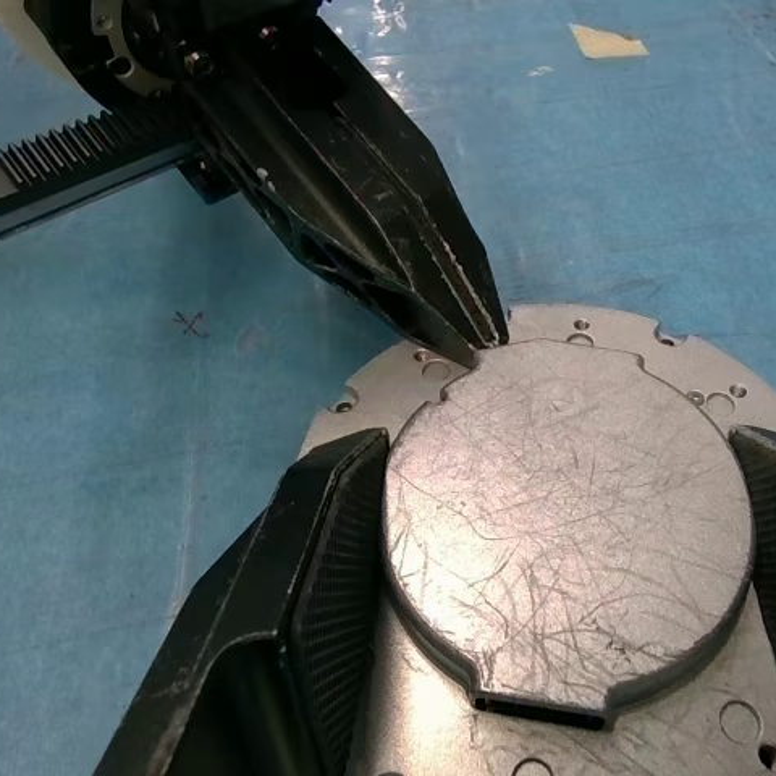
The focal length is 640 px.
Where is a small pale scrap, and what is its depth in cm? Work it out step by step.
Location: (600, 44)
Edges: (576, 39), (647, 54)
Apparent span = sqrt((647 - 576)**2 + (54 - 39)**2) = 73 px
Real span ~ 2.8 cm
Distance from the camera = focal length * real span / apparent span = 640 * 2.8 / 73 = 24.5 cm
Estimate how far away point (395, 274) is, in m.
0.106
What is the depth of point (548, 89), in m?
0.230
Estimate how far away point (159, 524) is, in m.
0.135
